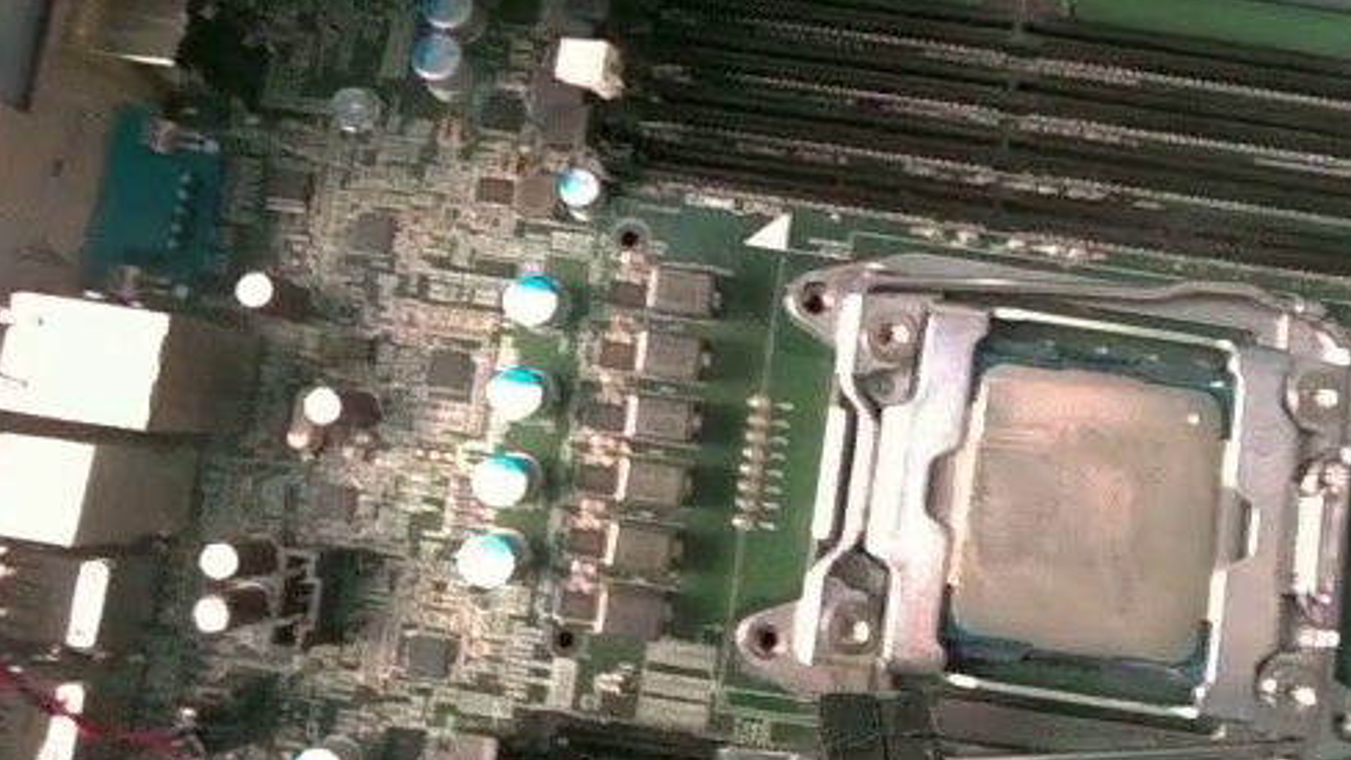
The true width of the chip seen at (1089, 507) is 4.1 cm.
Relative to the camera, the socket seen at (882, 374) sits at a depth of 17.8 cm.
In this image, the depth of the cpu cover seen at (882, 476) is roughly 17.3 cm.
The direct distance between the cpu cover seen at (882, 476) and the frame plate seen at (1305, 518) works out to 6.7 cm.
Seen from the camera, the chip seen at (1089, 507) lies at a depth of 17.0 cm.
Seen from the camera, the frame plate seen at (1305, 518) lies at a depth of 17.3 cm.
